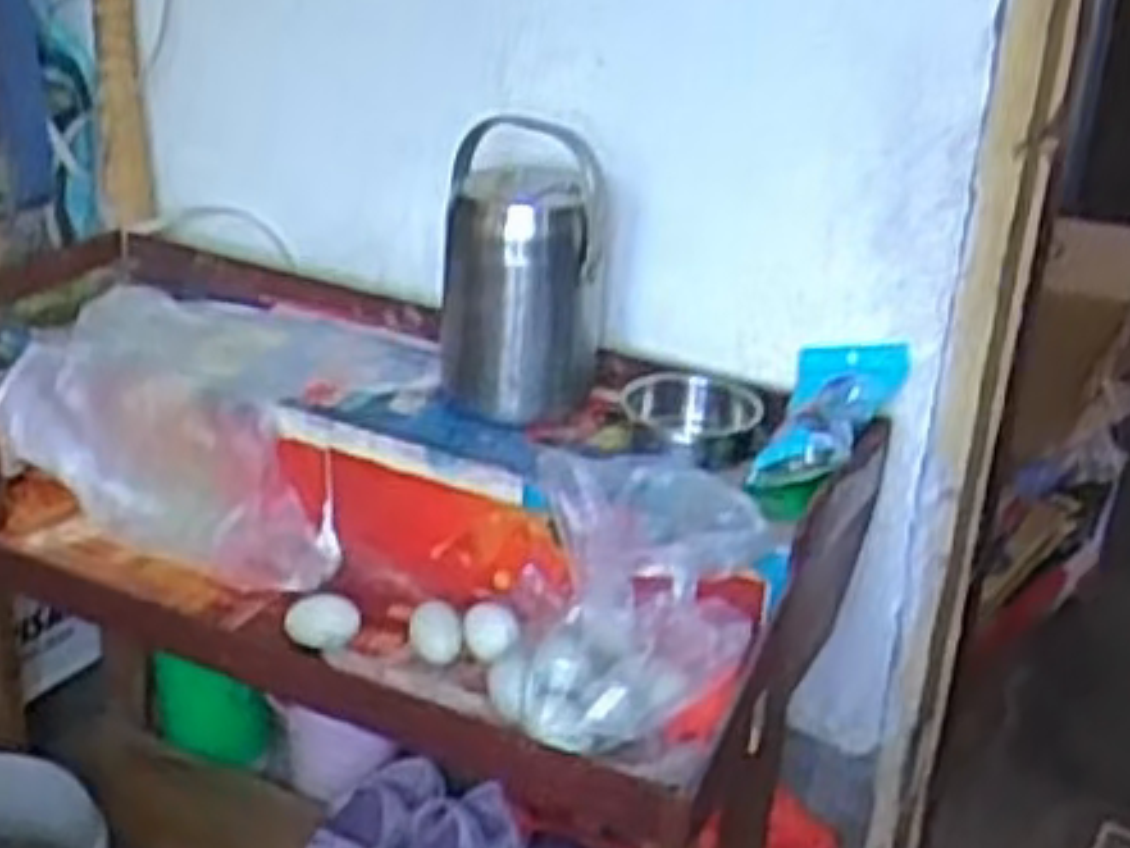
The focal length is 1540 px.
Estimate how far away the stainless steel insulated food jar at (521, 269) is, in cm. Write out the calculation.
Edge pixels: (529, 114), (514, 428)
True size ≈ 28.0 cm
Size in pixels = √((529 - 514)² + (428 - 114)²) = 314 px
Distance = focal length × true size / size in pixels = 1540 × 28.0 / 314 = 137.3 cm
